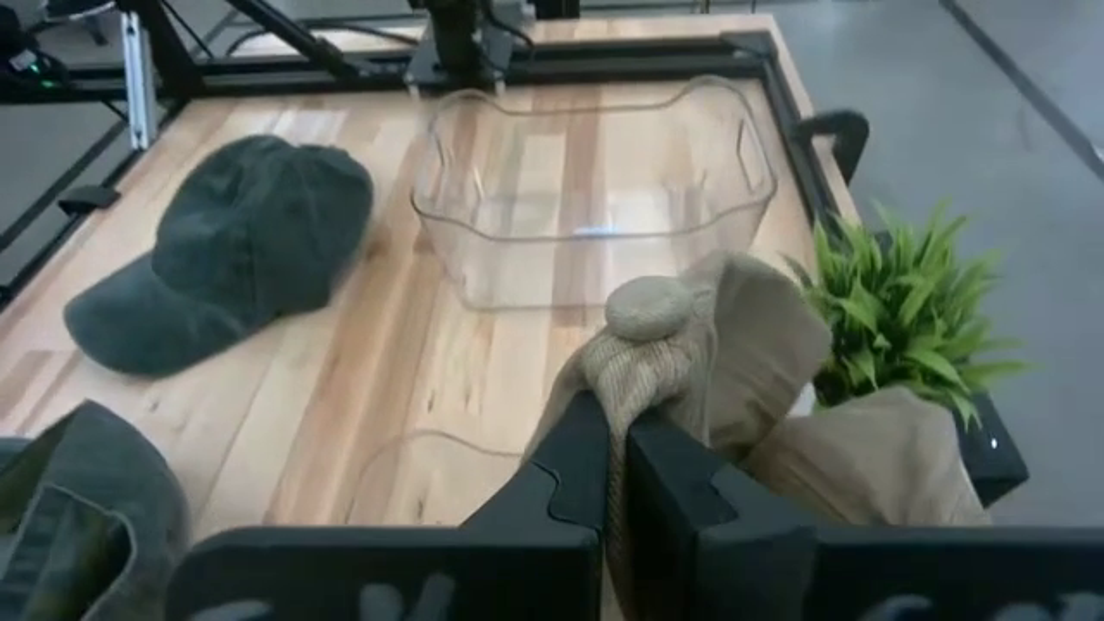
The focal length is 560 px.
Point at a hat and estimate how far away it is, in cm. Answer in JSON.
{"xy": [263, 225], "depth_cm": 42.6}
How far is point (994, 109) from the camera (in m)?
2.012
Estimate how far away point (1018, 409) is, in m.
1.273
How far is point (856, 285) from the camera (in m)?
0.275
